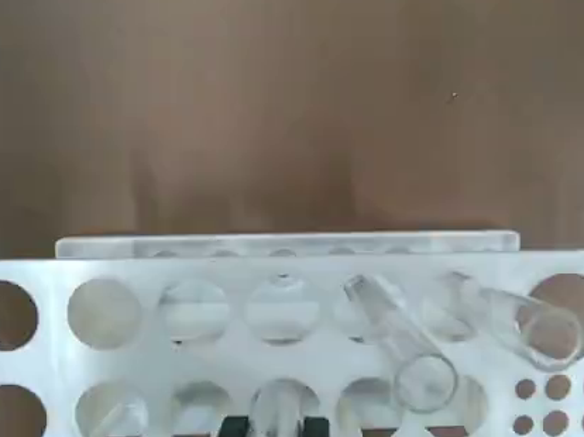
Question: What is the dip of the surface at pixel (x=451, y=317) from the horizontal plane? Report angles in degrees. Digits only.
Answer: 5

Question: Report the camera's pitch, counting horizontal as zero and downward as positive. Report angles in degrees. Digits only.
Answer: 87

